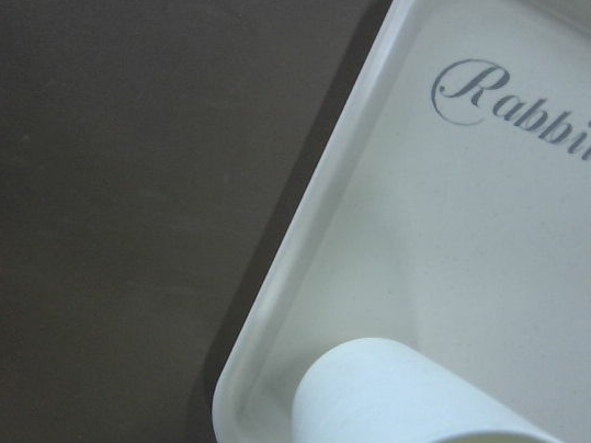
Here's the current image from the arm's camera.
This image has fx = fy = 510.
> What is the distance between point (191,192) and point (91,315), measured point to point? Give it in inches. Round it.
2 inches
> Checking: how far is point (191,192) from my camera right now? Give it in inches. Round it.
7 inches
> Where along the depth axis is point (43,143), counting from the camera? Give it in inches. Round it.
7 inches
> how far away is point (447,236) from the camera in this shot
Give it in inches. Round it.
8 inches
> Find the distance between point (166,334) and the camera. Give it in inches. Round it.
8 inches
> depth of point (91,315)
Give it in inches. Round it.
7 inches
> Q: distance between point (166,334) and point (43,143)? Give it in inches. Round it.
3 inches
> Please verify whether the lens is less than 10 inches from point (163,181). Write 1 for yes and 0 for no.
1
